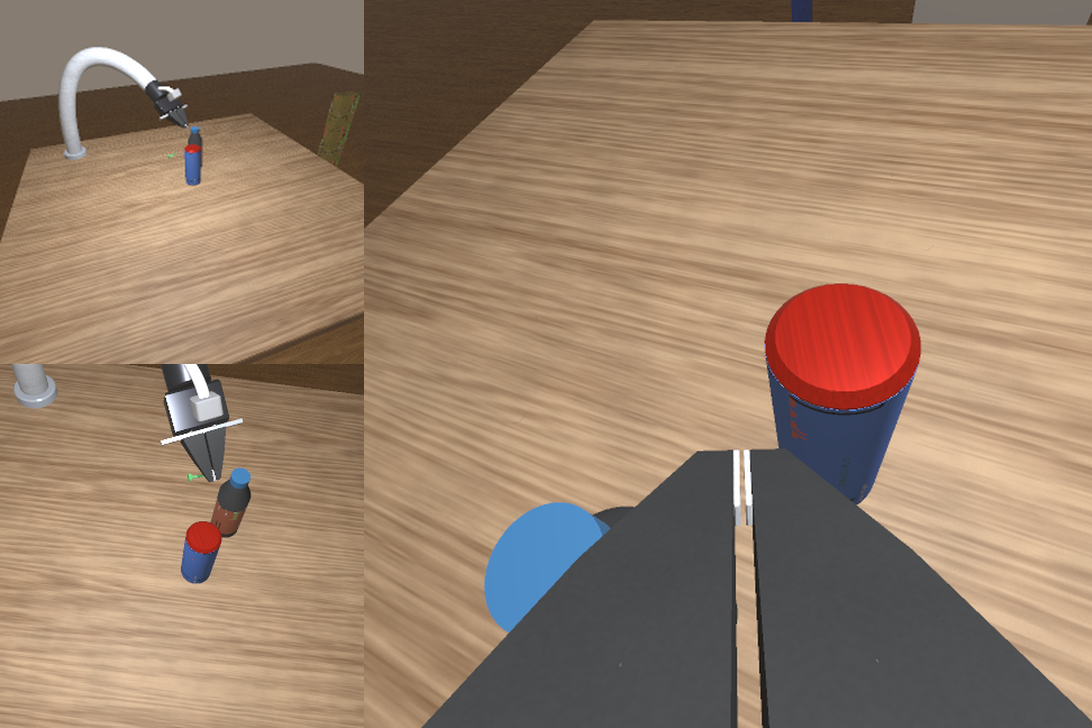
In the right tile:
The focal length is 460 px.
What's the depth of the spot at (1021, 303) in this frame (millimetres)? A rough figure will do. Don't use digits.
Answer: Three hundred eight millimetres
Tell me the distance from the viewpoint to the can @ (840, 380). Measure in millimetres. A rough figure will do. Don't use digits.
Answer: One hundred forty-six millimetres
As seen in the photo, which lies farther from the camera: the spot at (449, 272) or the spot at (605, 432)?
Answer: The spot at (449, 272)
